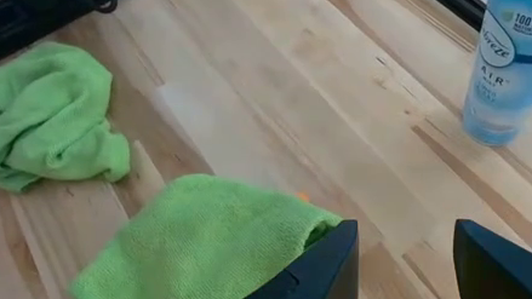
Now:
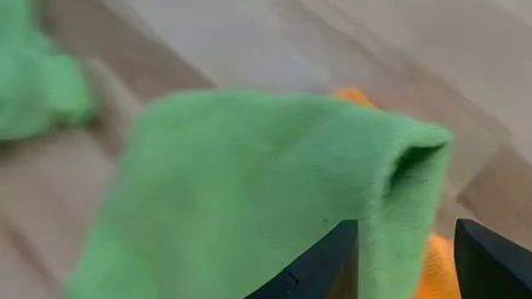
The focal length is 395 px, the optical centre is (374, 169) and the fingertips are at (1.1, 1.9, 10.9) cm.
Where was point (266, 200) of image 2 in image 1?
[241, 241]
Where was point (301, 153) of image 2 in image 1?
[267, 218]
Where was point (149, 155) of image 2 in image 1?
[173, 205]
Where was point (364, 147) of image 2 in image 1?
[304, 218]
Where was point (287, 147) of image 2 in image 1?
[262, 215]
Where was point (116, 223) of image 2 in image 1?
[130, 243]
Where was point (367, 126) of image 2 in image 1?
[308, 209]
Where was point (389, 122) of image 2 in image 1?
[316, 210]
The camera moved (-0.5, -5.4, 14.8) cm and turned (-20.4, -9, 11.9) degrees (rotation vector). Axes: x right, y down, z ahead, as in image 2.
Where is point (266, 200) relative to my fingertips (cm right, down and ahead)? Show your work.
In image 1: (241, 241)
Lens distortion: small
With the camera's turn undone = (241, 241) rotated by (20.4, 9, -11.9) degrees = (311, 118)
Shift in y = 118 - 200 = -82 px
Pixels from centre = 118 - 169 = -51 px
Depth = (focal length * move down - pixels from centre * move ahead) / shift = (395 * (-5.4) - (-51) * 14.8) / (-82) = (-2133 - (-754.8)) / (-82) = -1378.2 / (-82) = 16.8 cm
Right of the camera = (x - centre x) * depth / focal length = (266 - 374) * 16.8 / 395 = -4.6 cm
Down from the camera = (y - centre y) * depth / focal length = (200 - 169) * 16.8 / 395 = 1.3 cm
Offset = (right, down, depth) - fingertips = (-4.6, 1.3, 16.8) - (1.1, 1.9, 10.9) = (-5.7, -0.6, 5.9) cm
Between the fingers? no
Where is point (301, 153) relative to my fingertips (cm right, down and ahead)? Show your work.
In image 1: (267, 218)
Lens distortion: small
With the camera's turn undone = (267, 218) rotated by (20.4, 9, -11.9) degrees = (328, 91)
Shift in y = 91 - 153 = -62 px
Pixels from centre = 91 - 169 = -78 px
Depth = (focal length * move down - pixels from centre * move ahead) / shift = (395 * (-5.4) - (-78) * 14.8) / (-62) = (-2133 - (-1154.4)) / (-62) = -978.6 / (-62) = 15.8 cm
Right of the camera = (x - centre x) * depth / focal length = (301 - 374) * 15.8 / 395 = -2.9 cm
Down from the camera = (y - centre y) * depth / focal length = (153 - 169) * 15.8 / 395 = -0.6 cm
Offset = (right, down, depth) - fingertips = (-2.9, -0.6, 15.8) - (1.1, 1.9, 10.9) = (-4.0, -2.5, 4.9) cm
Between the fingers? no
